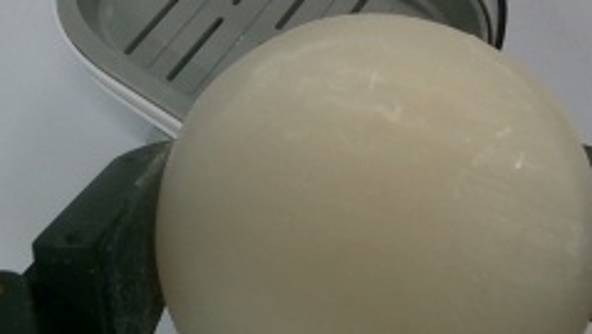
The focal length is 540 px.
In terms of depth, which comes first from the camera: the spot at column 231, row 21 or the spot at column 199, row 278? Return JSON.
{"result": "spot at column 199, row 278"}

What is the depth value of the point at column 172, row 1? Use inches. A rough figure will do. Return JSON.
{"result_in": 7}

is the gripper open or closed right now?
it's open, with its fingers apart on either side of the round object.

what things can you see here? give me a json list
["round cream-coloured object", "grey tray with slots and a white rim", "dark gripper fingers", "pale surface"]

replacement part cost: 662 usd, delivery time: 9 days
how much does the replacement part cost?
the replacement part costs 662 usd.

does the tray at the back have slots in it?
yes, it does

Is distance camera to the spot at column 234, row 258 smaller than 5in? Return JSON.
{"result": true}

